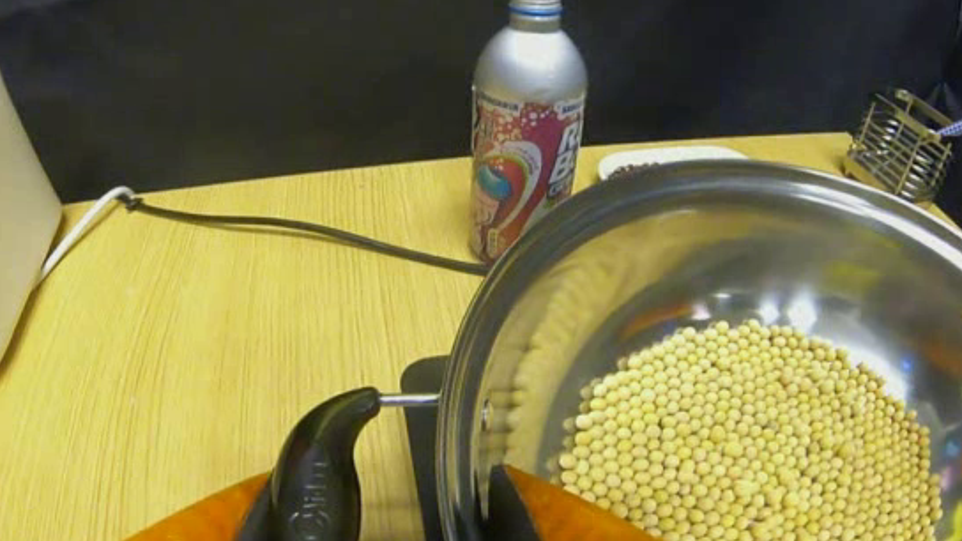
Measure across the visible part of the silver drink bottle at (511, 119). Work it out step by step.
True span ≈ 6.1 cm
Edges: (473, 118), (583, 121)
Apparent span = √((583 − 473)² + (121 − 118)²) = 110 px
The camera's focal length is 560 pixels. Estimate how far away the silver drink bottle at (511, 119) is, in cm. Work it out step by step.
Depth = focal length × true span / apparent span = 560 × 6.1 / 110 = 31.1 cm
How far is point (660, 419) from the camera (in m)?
0.184
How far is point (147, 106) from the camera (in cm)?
51.1
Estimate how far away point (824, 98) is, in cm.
54.1
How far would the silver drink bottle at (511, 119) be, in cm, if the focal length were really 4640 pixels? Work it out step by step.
Depth = focal length × true span / apparent span = 4640 × 6.1 / 110 = 257.3 cm
